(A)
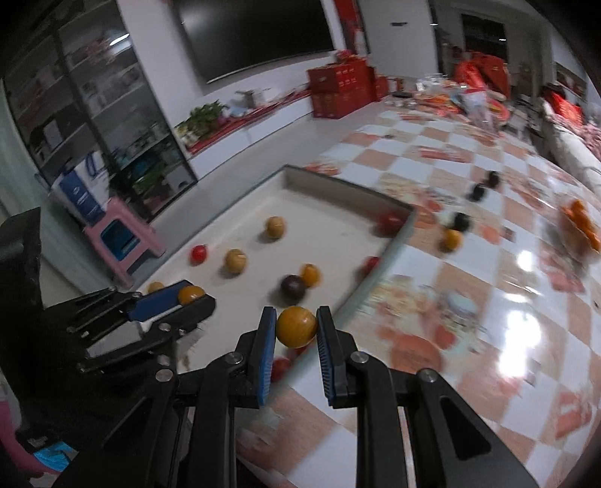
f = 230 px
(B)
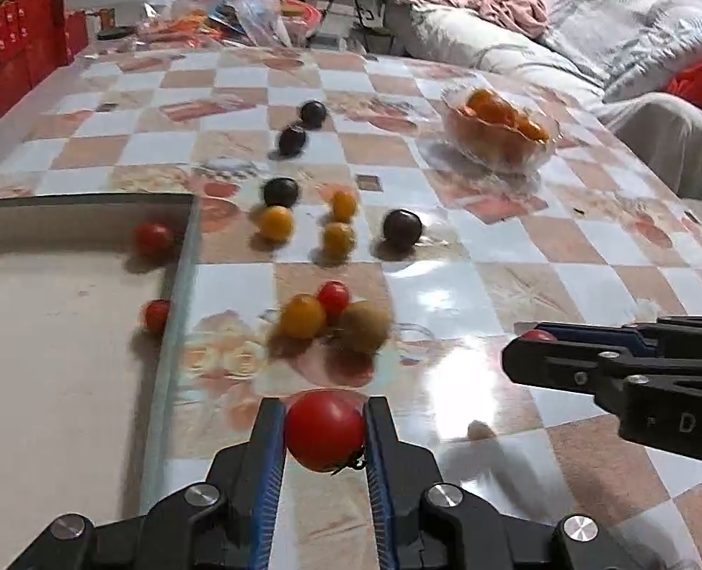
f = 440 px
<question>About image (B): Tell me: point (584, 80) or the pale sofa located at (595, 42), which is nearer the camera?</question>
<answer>point (584, 80)</answer>
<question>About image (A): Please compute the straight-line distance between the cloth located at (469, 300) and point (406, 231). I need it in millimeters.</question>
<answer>roughly 95 millimeters</answer>
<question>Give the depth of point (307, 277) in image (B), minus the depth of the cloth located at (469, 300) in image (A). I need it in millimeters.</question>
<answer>86 millimeters</answer>
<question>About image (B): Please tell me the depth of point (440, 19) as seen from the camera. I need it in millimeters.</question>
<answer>roughly 1789 millimeters</answer>
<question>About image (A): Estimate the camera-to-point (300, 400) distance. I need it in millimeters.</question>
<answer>roughly 158 millimeters</answer>
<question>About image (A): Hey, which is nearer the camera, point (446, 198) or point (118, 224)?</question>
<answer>point (446, 198)</answer>
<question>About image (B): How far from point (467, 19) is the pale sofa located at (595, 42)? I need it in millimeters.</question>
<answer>roughly 582 millimeters</answer>
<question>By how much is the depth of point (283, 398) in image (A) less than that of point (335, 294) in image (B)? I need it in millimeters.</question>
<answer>68 millimeters</answer>
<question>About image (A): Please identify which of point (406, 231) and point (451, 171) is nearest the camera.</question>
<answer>point (406, 231)</answer>
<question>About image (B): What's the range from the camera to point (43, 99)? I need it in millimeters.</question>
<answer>roughly 1723 millimeters</answer>
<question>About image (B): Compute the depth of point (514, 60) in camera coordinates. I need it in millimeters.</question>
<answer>roughly 1304 millimeters</answer>
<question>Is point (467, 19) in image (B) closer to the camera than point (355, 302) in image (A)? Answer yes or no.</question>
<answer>no</answer>
